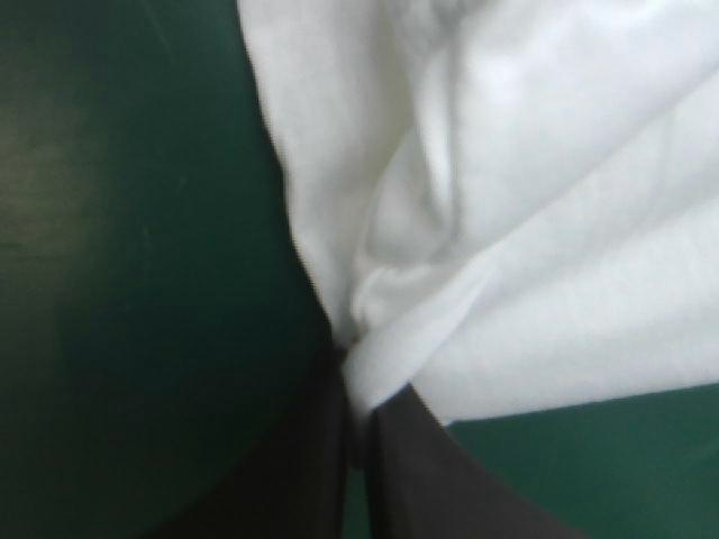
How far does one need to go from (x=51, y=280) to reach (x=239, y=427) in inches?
1.73

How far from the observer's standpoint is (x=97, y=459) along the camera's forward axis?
10.7 centimetres

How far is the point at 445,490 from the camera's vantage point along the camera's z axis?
68mm

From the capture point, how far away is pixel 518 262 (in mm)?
107

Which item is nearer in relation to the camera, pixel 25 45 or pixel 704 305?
pixel 25 45

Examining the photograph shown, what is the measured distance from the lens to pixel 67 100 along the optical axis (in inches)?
3.52

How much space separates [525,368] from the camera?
113 millimetres

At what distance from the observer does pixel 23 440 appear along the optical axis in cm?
10.4

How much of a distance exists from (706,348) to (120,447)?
121 mm

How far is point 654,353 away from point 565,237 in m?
0.035

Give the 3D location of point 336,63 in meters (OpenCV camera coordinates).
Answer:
(-0.003, -0.030, 0.094)

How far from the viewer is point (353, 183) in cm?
10.0

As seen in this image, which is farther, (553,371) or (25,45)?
(553,371)

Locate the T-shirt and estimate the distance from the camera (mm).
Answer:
[371,337], 103 mm

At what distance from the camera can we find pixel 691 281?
0.376ft

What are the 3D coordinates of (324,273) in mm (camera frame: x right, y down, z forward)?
(-6, 6, 103)

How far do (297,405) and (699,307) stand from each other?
3.36 inches

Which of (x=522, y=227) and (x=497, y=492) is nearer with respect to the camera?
(x=497, y=492)
